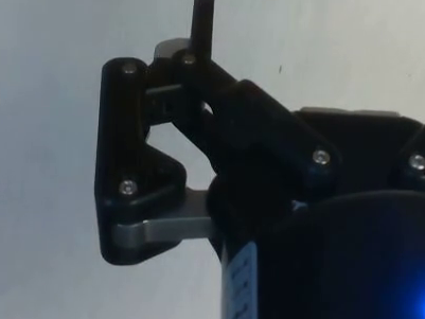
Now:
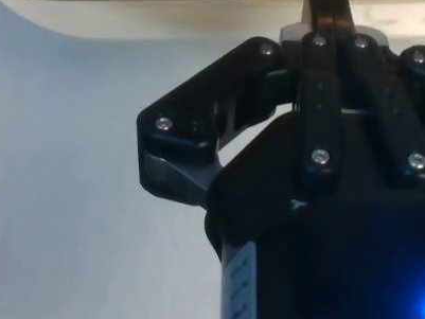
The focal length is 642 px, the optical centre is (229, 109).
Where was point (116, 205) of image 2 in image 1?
[53, 124]
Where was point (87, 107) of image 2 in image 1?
[6, 10]
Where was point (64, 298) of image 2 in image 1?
[5, 227]
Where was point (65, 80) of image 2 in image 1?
out of view
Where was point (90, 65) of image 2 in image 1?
out of view
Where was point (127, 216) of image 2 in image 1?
[68, 137]
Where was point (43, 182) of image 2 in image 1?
out of view
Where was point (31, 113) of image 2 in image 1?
out of view
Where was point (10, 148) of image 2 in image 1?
out of view
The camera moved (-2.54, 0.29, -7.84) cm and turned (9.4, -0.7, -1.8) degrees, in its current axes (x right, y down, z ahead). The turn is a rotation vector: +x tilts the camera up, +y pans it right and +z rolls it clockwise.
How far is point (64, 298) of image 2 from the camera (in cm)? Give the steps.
Same point in image 1: (5, 227)
Lens distortion: small
Corrected for the turn = (5, 227) rotated by (-9.4, 0.7, 1.8) degrees = (-1, 332)
Parallax in x = -1 - 64 = -65 px
Pixels from centre = -1 - 229 = -230 px
Depth = (focal length · move right - pixels from centre · move ahead) / parallax = (642 · (-2.54) - (-230) · (-7.84)) / (-65) = (-1630.68 - 1803.2) / (-65) = -3433.88 / (-65) = 52.8 cm
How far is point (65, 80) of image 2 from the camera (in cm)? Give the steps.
Same point in image 1: out of view, so can't triangulate
Depth ≈ 48.8 cm
